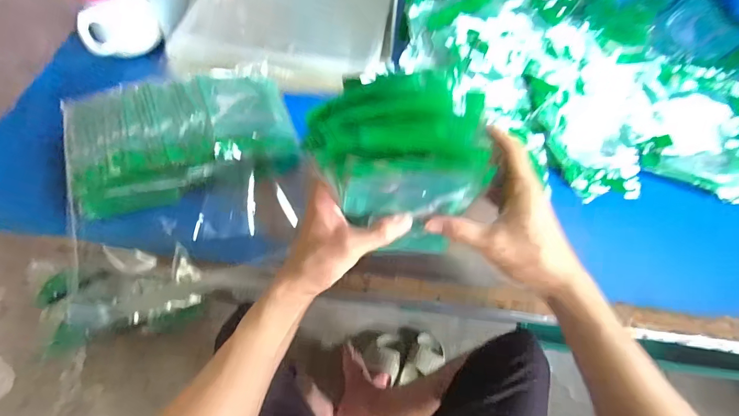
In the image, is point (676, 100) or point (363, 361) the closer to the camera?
point (676, 100)

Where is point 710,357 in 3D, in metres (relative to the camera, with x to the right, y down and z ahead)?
(0.866, 0.378, 0.975)

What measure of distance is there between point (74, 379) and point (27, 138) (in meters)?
0.800

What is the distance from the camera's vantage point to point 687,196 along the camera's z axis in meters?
0.564

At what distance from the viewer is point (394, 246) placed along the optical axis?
15.97 inches

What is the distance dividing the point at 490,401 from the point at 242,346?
1.404 feet

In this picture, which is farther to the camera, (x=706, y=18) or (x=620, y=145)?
(x=706, y=18)

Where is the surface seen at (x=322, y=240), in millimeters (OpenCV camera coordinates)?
(-42, 29, 348)

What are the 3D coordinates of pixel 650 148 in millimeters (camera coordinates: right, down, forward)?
(410, -88, 562)

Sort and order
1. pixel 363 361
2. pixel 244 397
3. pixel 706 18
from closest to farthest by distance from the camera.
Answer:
pixel 244 397
pixel 706 18
pixel 363 361

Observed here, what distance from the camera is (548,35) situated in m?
0.583

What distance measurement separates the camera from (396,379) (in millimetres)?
1043

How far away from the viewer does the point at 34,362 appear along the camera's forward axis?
105.8cm

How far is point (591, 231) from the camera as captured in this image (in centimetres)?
67.5

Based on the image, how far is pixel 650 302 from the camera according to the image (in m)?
0.710

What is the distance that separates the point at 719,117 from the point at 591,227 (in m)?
0.236

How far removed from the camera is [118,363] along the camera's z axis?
1.089m

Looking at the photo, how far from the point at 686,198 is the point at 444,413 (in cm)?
49.3

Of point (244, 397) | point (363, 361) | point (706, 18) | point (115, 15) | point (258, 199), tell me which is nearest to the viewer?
point (244, 397)

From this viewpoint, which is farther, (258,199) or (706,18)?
(706,18)

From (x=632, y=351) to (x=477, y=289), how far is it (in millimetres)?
173

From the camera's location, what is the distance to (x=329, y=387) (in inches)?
36.79

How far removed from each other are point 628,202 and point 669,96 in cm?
16.6
